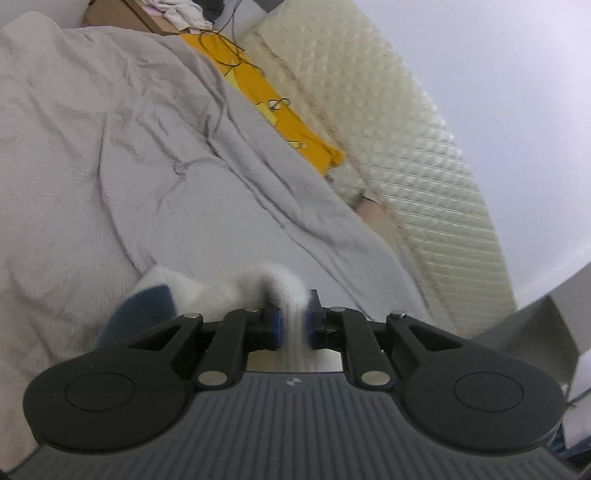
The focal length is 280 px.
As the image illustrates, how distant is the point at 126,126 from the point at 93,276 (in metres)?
0.26

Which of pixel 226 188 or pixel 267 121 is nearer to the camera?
pixel 226 188

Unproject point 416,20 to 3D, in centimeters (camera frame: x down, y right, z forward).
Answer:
(-82.3, 47.6, 76.9)

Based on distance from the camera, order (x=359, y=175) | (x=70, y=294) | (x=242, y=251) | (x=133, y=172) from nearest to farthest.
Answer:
1. (x=70, y=294)
2. (x=133, y=172)
3. (x=242, y=251)
4. (x=359, y=175)

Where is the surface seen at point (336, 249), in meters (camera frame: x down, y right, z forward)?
(0.058, 0.117, 0.791)

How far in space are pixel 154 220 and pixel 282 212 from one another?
1.252 ft

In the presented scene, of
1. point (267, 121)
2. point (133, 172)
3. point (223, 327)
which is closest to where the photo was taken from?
point (223, 327)

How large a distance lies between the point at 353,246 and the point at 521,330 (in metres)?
1.36

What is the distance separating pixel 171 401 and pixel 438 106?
45.95 inches

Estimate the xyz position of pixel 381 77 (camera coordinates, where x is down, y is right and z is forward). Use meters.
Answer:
(-0.551, 0.309, 0.855)

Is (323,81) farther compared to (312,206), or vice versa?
(323,81)

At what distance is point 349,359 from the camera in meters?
0.07

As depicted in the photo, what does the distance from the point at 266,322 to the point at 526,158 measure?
4.437 ft

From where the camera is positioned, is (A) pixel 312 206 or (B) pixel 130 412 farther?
(A) pixel 312 206

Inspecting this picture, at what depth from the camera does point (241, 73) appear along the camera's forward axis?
2.545 ft

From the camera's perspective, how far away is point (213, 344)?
0.07m

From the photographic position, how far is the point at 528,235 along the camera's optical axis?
3.340 feet

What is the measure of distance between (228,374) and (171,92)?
0.62 meters

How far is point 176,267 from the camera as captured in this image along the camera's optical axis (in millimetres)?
358

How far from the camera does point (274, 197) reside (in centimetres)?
68.4

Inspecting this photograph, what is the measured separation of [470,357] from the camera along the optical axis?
0.06 meters

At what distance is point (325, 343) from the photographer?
0.339 feet

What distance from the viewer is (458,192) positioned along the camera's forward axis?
0.97 m
